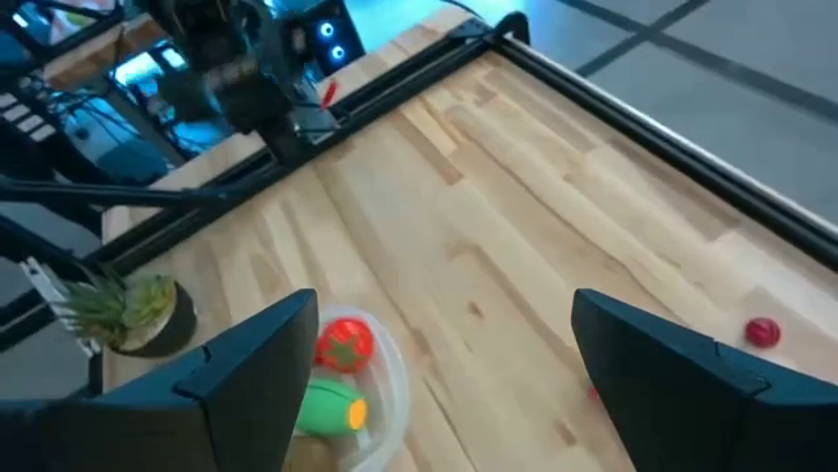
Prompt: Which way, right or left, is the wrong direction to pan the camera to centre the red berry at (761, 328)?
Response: left

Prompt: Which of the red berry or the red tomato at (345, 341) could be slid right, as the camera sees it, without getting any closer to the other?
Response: the red berry

